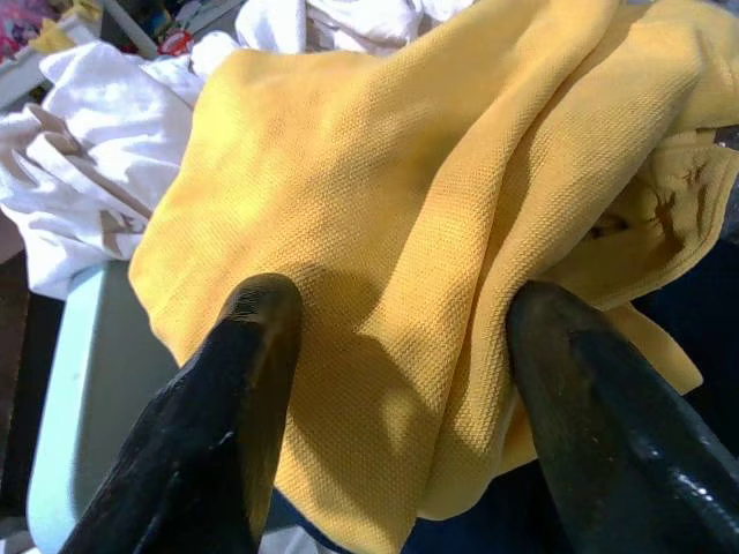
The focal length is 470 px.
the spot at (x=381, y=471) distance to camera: 9.4 centimeters
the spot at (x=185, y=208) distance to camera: 13.8 centimeters
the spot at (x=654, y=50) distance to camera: 12.6 centimeters
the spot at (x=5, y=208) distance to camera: 23.4 centimeters
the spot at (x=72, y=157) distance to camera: 24.1 centimeters
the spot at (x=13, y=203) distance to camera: 23.0 centimeters
